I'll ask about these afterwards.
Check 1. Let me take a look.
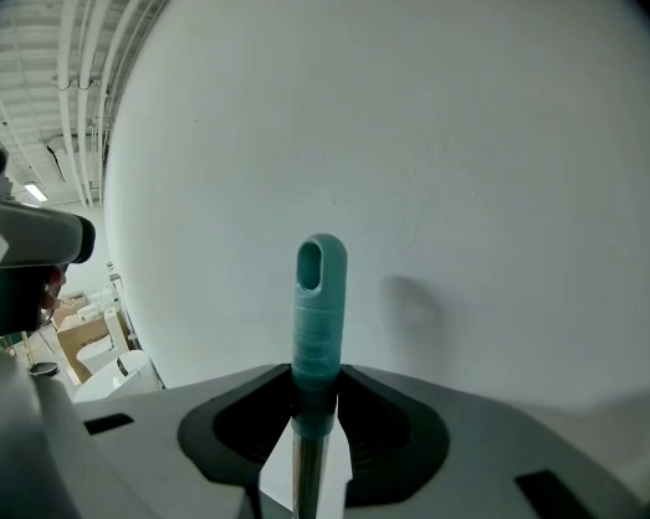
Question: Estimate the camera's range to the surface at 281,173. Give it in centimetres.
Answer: 11.7 cm

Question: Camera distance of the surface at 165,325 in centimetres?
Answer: 32.6 cm

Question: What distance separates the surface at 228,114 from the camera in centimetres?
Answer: 13.4 cm

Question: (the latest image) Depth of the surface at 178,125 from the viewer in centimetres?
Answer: 17.5 cm

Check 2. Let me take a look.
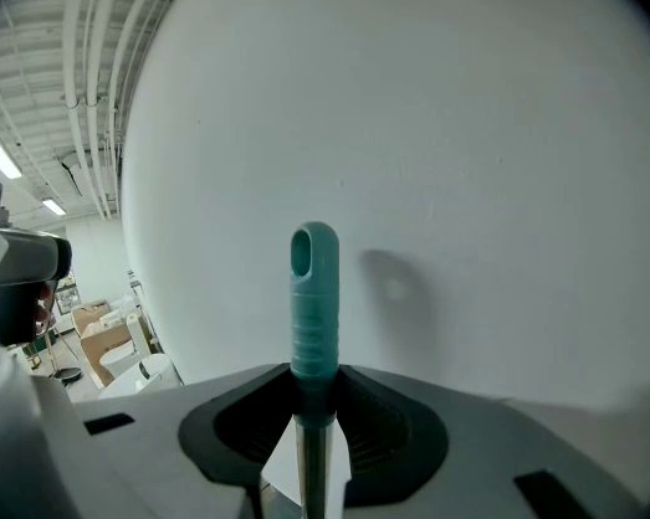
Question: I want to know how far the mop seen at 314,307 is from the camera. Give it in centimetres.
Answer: 8.0 cm

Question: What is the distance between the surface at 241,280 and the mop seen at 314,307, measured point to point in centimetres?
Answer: 11.0 cm

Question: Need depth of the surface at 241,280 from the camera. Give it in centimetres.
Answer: 16.4 cm

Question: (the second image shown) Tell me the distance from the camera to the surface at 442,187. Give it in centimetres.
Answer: 6.8 cm

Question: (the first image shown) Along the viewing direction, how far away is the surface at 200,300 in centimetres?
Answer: 20.6 cm

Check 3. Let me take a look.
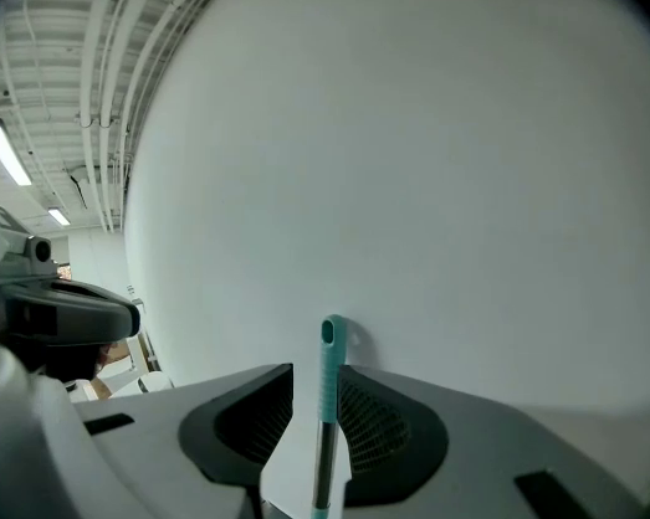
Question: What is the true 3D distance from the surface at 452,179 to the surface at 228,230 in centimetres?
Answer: 25.9 cm

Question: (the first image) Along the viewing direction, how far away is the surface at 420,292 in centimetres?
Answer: 8.9 cm

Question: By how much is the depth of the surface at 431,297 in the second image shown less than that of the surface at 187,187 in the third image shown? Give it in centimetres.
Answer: 24.4 cm

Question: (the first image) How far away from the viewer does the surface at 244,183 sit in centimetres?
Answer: 13.5 cm

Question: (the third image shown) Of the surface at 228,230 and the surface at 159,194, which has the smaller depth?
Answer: the surface at 228,230

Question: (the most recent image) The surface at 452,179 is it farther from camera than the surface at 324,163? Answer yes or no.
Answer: no

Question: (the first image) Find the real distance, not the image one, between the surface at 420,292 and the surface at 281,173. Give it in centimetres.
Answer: 11.0 cm

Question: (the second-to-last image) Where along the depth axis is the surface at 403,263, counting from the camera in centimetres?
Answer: 8.4 cm

